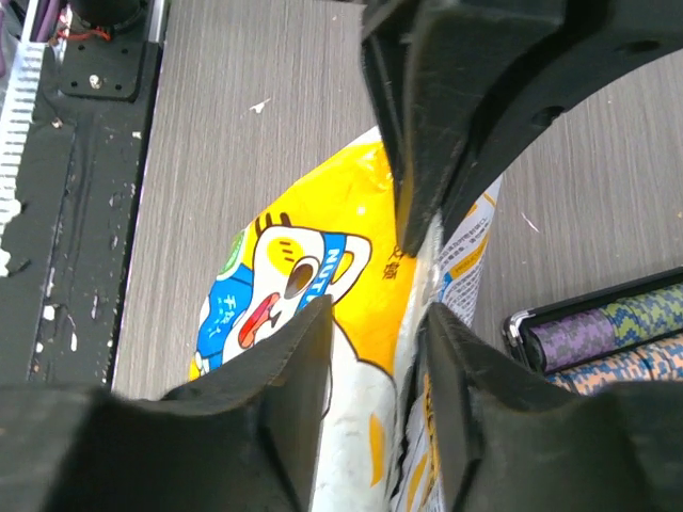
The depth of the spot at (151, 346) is 413 millimetres.
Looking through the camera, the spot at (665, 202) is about 453 millimetres away.
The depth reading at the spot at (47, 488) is 32 millimetres.
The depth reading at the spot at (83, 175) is 446 millimetres.
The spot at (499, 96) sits 110 millimetres from the camera.
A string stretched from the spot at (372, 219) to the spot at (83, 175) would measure 345 millimetres.
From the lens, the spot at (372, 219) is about 217 millimetres away.
